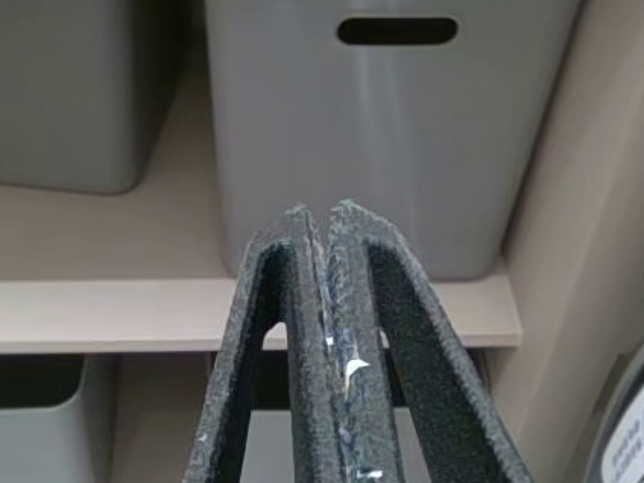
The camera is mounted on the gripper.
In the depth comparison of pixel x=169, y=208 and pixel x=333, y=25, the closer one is pixel x=333, y=25.
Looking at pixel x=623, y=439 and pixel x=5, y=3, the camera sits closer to pixel x=623, y=439.
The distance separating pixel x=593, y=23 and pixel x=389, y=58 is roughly 13.4 cm.
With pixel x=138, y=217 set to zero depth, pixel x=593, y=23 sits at -23.3 cm.
